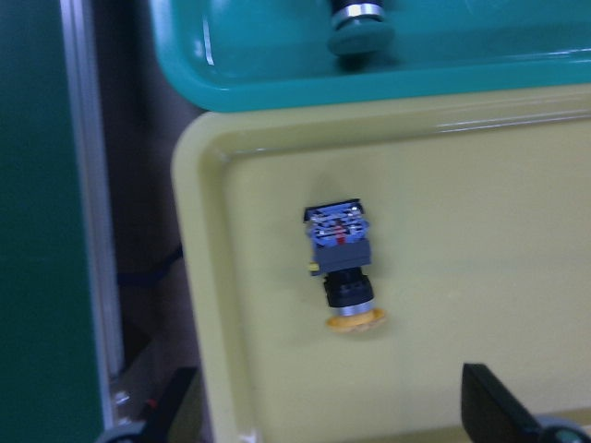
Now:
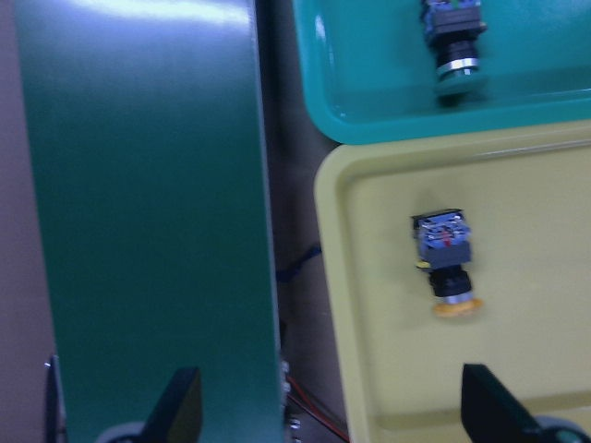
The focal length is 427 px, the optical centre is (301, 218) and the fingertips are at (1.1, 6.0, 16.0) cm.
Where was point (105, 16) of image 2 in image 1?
out of view
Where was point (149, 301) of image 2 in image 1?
out of view
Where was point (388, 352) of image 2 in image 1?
[276, 373]
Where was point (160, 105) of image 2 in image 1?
out of view
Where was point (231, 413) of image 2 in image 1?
out of view
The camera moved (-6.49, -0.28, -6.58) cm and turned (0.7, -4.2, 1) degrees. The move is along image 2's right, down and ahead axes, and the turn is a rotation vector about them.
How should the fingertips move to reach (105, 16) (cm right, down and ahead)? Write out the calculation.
Same point in image 1: out of view, so can't triangulate
Estimated depth ~ 26.0 cm
Right of the camera = (x - centre x) * depth / focal length = (105 - 301) * 26.0 / 427 = -11.9 cm
Down from the camera = (y - centre y) * depth / focal length = (16 - 218) * 26.0 / 427 = -12.3 cm
Offset = (right, down, depth) - fingertips = (-11.9, -12.3, 26.0) - (1.1, 6.0, 16.0) = (-13.0, -18.3, 10.0) cm
Would closing now pinch that exact spot? no
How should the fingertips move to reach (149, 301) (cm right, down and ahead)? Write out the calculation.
Same point in image 1: out of view, so can't triangulate
Estimated depth ~ 27.8 cm
Right of the camera = (x - centre x) * depth / focal length = (149 - 301) * 27.8 / 427 = -9.9 cm
Down from the camera = (y - centre y) * depth / focal length = (301 - 218) * 27.8 / 427 = 5.4 cm
Offset = (right, down, depth) - fingertips = (-9.9, 5.4, 27.8) - (1.1, 6.0, 16.0) = (-11.0, -0.6, 11.8) cm
Would closing now pinch that exact spot? no
